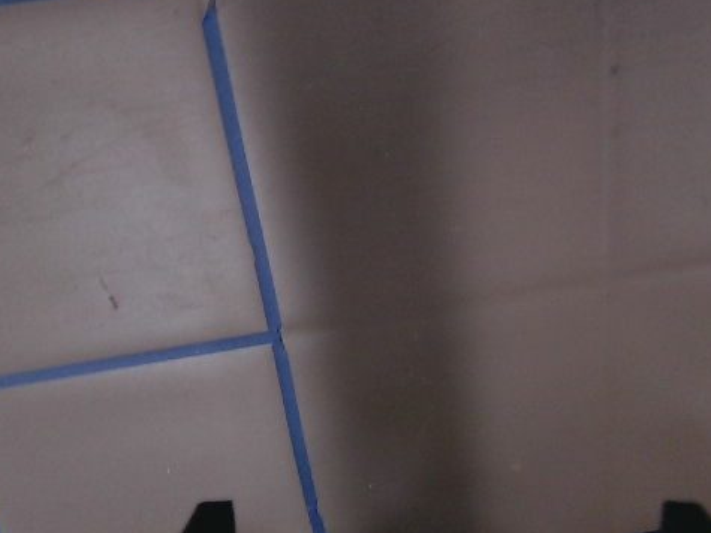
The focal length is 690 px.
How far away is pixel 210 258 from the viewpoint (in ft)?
1.496

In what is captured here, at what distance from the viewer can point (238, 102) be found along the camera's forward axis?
0.427m

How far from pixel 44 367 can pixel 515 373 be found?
1.080 ft

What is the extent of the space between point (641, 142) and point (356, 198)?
0.632ft

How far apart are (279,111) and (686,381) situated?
1.192 ft

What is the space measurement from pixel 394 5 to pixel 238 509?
0.371 meters

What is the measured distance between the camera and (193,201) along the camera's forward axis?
0.443 metres

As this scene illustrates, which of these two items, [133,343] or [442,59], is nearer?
[442,59]

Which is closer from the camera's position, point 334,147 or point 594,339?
point 334,147

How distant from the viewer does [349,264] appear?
46.7 centimetres

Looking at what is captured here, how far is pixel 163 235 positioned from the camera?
448 mm

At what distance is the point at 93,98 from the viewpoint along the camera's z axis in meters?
0.418

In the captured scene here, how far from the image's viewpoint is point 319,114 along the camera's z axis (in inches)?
17.06

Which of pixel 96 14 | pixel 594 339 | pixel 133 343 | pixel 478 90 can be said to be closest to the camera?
pixel 96 14

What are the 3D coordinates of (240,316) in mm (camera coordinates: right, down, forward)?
(-78, 34, 471)

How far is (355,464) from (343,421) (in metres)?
0.039

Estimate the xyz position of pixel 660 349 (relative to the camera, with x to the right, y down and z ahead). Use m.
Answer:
(0.229, 0.062, 0.512)

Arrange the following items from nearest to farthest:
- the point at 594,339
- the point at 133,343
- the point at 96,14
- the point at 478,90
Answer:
the point at 96,14 → the point at 478,90 → the point at 133,343 → the point at 594,339

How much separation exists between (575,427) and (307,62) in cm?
33.3

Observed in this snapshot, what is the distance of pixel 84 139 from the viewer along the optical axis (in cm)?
42.5

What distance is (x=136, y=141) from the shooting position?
0.428 m

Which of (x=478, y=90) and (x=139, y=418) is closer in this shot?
(x=478, y=90)

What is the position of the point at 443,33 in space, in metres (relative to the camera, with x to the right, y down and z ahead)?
(0.054, -0.141, 0.425)
